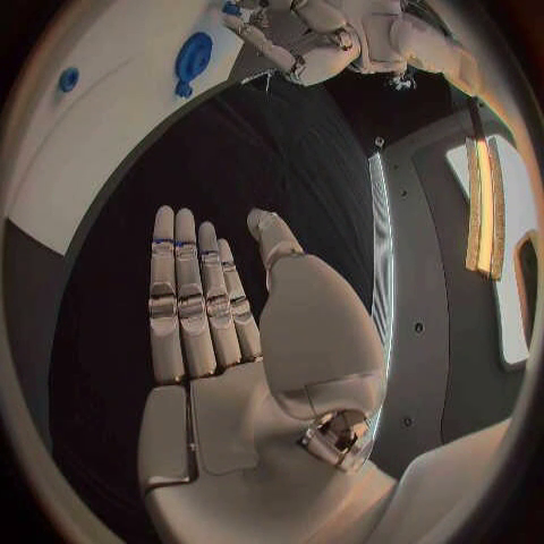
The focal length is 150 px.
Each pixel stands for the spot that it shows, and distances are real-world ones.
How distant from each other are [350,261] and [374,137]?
89.07 inches

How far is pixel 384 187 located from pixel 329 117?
1.308 m

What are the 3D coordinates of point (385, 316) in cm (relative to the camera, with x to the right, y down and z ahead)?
(139.3, 42.9, 148.5)

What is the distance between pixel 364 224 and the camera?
1.614 metres

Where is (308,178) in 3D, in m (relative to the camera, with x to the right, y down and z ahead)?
(0.282, -0.528, 0.987)

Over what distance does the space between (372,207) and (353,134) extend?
1060 mm

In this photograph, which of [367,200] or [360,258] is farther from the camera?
[367,200]

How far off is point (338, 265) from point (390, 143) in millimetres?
2480

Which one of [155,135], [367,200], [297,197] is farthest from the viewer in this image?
[367,200]

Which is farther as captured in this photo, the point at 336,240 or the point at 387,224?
the point at 387,224

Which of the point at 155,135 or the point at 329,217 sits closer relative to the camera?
the point at 155,135

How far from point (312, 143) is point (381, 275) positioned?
1.489m

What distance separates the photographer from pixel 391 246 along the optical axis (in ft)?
5.386

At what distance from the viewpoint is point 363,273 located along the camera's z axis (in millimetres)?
1447

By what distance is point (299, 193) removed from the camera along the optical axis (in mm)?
910

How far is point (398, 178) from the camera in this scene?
1.683 m

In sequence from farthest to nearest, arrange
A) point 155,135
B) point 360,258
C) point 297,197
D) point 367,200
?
point 367,200, point 360,258, point 297,197, point 155,135

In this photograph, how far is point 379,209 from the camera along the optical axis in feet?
6.291

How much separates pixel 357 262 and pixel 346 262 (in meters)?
0.271

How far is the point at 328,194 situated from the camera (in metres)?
1.126

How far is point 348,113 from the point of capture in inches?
70.56

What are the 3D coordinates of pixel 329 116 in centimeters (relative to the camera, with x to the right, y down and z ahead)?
(73.4, -151.7, 141.4)

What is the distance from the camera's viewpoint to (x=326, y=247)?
1.043 m
